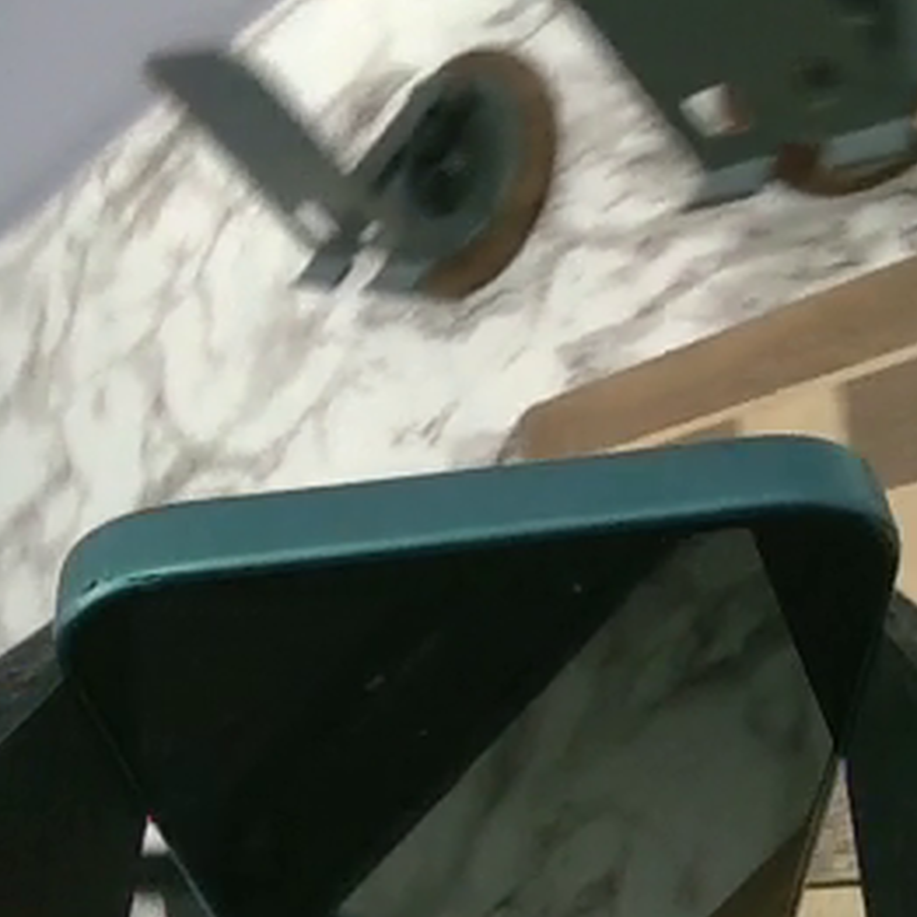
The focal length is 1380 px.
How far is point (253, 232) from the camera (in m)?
0.60
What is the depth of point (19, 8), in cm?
62.7
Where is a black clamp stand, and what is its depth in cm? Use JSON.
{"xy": [782, 43], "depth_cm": 33.1}
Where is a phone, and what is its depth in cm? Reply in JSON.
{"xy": [477, 743], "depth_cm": 12.6}
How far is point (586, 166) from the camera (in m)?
0.46
